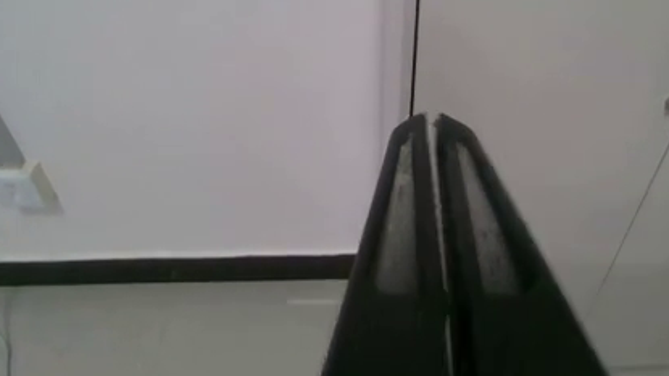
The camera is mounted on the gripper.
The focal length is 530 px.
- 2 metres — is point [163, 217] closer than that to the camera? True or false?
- true
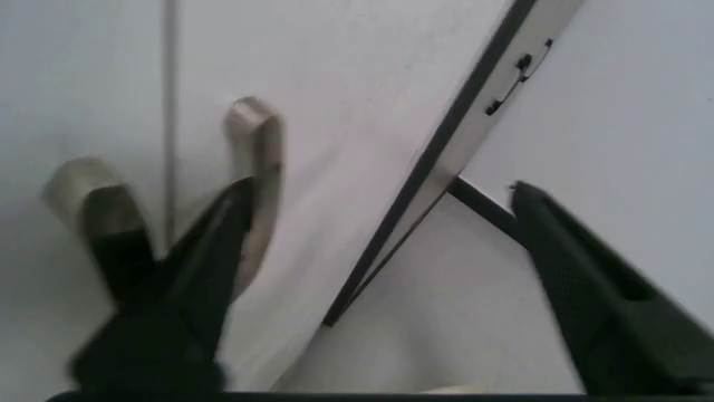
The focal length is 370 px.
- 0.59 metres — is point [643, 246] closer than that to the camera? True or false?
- false
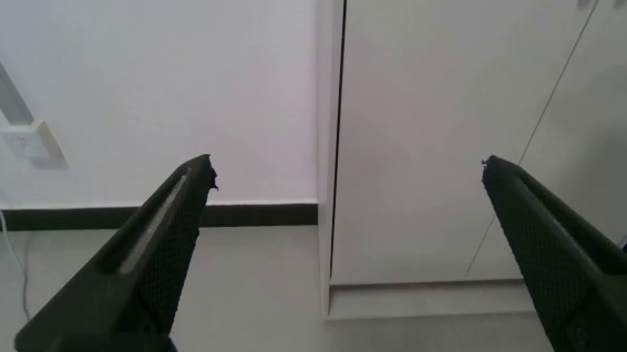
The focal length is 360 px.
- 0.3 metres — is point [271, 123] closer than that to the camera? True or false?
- false
